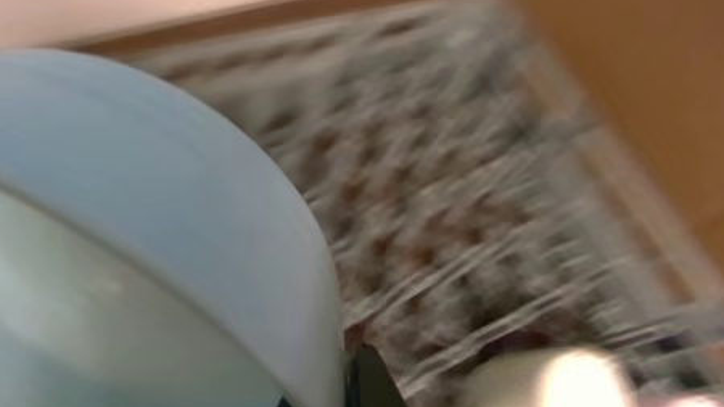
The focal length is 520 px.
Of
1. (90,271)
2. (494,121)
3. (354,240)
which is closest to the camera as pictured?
(90,271)

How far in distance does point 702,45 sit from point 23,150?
51.8 centimetres

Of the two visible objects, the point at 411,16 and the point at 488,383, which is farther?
the point at 411,16

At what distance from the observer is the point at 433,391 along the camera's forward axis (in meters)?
0.40

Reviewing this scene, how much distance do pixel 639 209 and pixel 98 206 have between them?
0.53 meters

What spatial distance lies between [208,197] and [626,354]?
47.5cm

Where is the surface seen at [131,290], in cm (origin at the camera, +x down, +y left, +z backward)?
(2.2, 5.9, -13.0)

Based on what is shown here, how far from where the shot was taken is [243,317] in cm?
6.5

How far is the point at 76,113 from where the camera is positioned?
0.07m

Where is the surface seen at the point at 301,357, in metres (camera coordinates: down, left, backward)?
(0.021, 0.008, -0.071)

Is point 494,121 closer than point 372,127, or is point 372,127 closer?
point 372,127

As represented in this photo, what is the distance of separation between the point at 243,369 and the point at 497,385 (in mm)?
288

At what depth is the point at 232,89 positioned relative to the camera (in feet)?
1.33

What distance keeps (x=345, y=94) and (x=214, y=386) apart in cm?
35.3

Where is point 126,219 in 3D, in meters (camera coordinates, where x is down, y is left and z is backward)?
(0.002, 0.029, -0.062)

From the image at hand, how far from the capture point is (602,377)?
347mm

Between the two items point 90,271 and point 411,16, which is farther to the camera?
point 411,16

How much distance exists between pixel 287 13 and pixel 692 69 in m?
0.37

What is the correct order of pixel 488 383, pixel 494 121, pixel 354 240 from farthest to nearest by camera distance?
pixel 494 121 > pixel 354 240 > pixel 488 383

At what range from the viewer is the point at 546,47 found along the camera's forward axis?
560mm

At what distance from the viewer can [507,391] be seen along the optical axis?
361mm

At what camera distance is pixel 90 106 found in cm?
7.6

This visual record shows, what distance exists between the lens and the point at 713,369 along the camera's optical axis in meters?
0.47
